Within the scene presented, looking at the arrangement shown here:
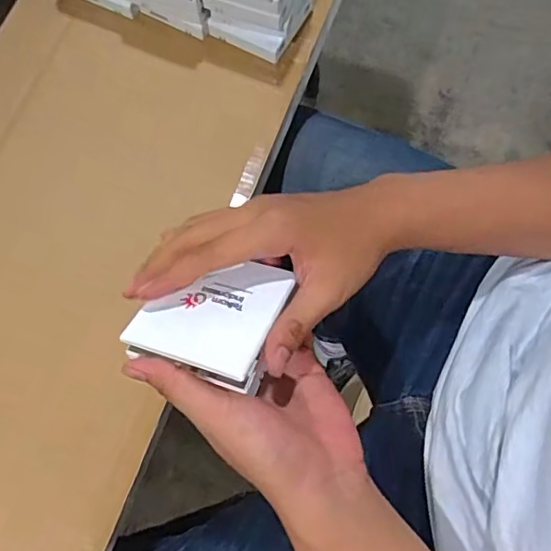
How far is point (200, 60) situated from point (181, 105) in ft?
0.18

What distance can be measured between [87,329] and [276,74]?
341mm

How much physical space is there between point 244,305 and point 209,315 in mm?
22

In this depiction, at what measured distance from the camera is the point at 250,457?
31.1 centimetres

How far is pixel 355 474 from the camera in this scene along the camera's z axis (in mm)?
330

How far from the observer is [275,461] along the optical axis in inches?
12.17

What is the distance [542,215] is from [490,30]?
128.3cm

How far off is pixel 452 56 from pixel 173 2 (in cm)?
109.7

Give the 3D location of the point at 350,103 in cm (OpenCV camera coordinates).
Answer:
(19.2, -44.3, 142.0)

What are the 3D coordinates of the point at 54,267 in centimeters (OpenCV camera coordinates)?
(-23.5, -1.0, 59.3)

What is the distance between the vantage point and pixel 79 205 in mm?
599

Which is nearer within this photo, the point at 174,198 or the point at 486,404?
the point at 486,404

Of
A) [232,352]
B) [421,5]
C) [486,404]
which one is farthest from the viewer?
[421,5]

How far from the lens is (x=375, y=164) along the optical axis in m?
0.55

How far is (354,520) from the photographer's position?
0.32 meters

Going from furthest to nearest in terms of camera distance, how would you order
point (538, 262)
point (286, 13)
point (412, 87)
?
point (412, 87) → point (286, 13) → point (538, 262)

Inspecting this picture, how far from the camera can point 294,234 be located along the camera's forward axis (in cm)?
34.2

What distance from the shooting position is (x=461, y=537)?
1.224ft

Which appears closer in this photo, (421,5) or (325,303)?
(325,303)

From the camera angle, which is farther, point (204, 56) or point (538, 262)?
point (204, 56)

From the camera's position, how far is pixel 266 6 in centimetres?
53.8

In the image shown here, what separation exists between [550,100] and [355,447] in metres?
1.45

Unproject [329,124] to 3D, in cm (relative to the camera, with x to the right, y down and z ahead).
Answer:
(6.0, -16.9, 61.4)
